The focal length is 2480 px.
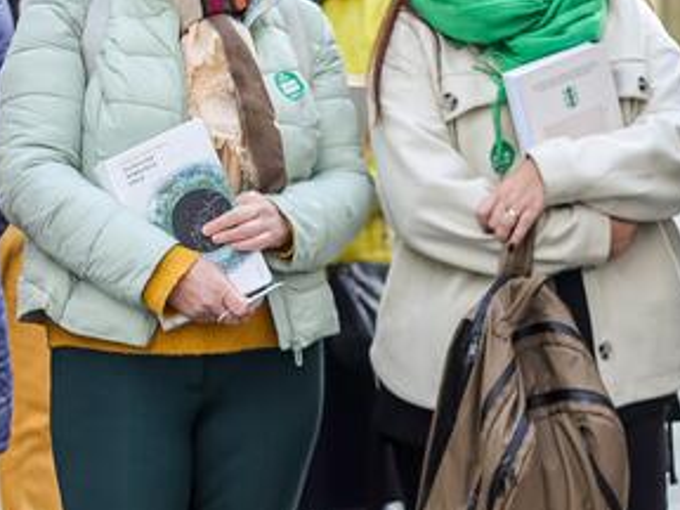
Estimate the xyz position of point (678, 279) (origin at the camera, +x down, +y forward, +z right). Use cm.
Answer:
(5, 466, 64)

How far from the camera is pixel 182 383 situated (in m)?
4.44

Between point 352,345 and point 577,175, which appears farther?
point 352,345

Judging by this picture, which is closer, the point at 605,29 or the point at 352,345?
the point at 605,29

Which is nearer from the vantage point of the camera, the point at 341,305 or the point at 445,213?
the point at 445,213

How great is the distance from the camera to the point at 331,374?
5.63 metres

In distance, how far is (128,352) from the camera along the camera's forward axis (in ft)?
14.5

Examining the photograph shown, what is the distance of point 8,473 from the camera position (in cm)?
740

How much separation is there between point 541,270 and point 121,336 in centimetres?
77

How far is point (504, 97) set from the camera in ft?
15.1

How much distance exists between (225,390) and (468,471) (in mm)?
465

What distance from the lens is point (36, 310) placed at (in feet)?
14.6

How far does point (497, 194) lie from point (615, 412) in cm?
45

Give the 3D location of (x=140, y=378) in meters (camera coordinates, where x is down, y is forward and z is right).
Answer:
(0.22, 4.42, -0.35)

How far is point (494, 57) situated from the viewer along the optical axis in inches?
182

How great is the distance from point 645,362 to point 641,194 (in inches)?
12.2

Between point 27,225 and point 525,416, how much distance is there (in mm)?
946

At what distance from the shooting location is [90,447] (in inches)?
175

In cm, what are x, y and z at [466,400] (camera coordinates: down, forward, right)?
(26, 441, 23)

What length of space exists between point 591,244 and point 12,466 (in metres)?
3.30

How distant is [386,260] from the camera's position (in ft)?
18.4
